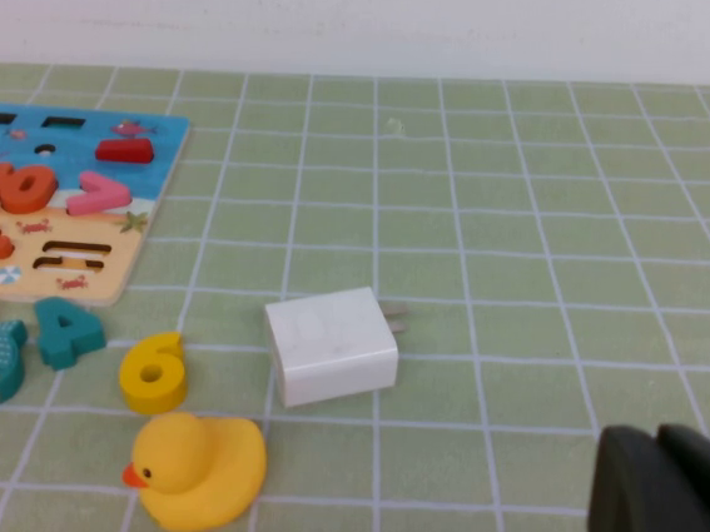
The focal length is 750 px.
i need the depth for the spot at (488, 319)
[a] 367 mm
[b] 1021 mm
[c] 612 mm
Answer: [a]
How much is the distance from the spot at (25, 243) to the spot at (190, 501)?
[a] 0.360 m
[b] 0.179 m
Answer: [b]
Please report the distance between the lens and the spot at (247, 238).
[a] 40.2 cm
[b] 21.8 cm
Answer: [a]
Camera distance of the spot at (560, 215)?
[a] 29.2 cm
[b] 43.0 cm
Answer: [b]
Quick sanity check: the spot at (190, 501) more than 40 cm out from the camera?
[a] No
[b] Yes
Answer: [a]
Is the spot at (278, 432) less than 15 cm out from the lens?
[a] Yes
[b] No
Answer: [b]
